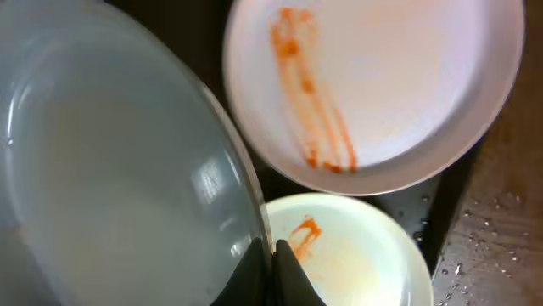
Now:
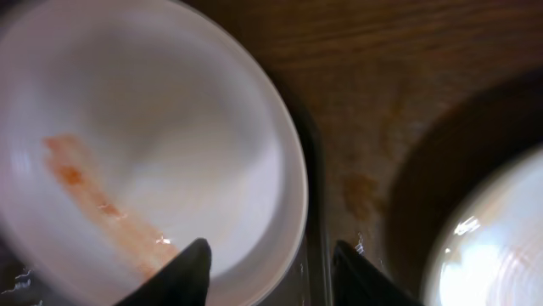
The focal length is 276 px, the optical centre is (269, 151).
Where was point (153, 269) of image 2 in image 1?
[321, 149]
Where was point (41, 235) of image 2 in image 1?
[246, 91]
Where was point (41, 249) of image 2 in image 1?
[244, 103]
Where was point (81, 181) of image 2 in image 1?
[295, 55]
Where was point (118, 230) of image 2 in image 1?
[306, 107]
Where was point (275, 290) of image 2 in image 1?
[413, 186]
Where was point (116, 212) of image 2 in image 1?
[312, 92]
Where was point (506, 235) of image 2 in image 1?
out of view
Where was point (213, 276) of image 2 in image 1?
[372, 164]
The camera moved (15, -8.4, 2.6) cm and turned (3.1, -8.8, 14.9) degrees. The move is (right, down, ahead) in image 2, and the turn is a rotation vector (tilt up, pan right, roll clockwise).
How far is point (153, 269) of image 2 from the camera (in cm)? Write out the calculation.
Match in image 1: (321, 149)
Lens distortion: small
Corrected for the turn = (321, 149) rotated by (-3.1, 8.8, -14.9) degrees = (366, 145)
Parallax in x = 366 - 153 = 213 px
Pixels from centre = 366 - 269 = 97 px
Depth = (focal length * move right - pixels from centre * move ahead) / parallax = (276 * 15 - 97 * 2.6) / 213 = (4140 - 252.2) / 213 = 3887.8 / 213 = 18.3 cm
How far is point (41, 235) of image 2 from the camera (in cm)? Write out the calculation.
Match in image 1: (246, 91)
Lens distortion: small
Corrected for the turn = (246, 91) rotated by (-3.1, 8.8, -14.9) degrees = (275, 109)
Parallax in x = 275 - 41 = 234 px
Pixels from centre = 275 - 269 = 6 px
Depth = (focal length * move right - pixels from centre * move ahead) / parallax = (276 * 15 - 6 * 2.6) / 234 = (4140 - 15.6) / 234 = 4124.4 / 234 = 17.6 cm
